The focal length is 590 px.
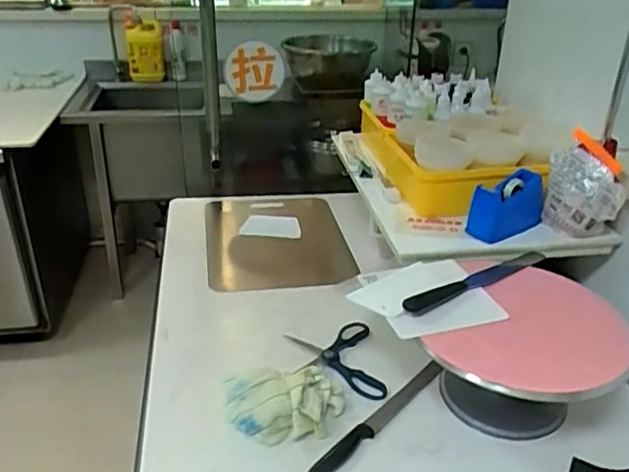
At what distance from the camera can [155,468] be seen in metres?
0.72

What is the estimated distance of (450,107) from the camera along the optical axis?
4.164ft

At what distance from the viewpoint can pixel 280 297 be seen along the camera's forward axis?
3.503ft

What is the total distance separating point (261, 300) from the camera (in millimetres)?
1055

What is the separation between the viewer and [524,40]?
128.7 cm

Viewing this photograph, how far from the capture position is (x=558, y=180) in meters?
1.00

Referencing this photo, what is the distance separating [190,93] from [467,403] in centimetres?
207.8

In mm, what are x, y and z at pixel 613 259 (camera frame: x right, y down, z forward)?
(511, 40, 1017)

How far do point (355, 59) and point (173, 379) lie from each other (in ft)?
6.13

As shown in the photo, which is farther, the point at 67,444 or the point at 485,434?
the point at 67,444

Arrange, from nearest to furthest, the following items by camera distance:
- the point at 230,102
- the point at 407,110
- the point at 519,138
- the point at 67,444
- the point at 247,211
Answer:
the point at 519,138 < the point at 407,110 < the point at 247,211 < the point at 67,444 < the point at 230,102

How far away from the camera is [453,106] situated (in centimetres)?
126.6

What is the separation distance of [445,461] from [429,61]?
1985 millimetres

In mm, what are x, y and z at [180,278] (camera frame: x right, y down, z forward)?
(-246, 78, 1093)

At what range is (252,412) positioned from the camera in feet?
2.59

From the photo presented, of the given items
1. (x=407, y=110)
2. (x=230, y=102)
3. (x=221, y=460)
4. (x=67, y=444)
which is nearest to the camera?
(x=221, y=460)

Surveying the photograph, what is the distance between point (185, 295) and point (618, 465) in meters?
0.70

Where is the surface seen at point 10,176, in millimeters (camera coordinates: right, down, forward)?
(-1015, -200, 1983)

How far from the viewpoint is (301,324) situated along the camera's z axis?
975 mm

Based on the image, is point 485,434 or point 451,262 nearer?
point 485,434

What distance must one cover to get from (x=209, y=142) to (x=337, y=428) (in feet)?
3.16

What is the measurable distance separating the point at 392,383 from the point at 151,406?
13.61 inches

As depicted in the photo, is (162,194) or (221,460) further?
(162,194)
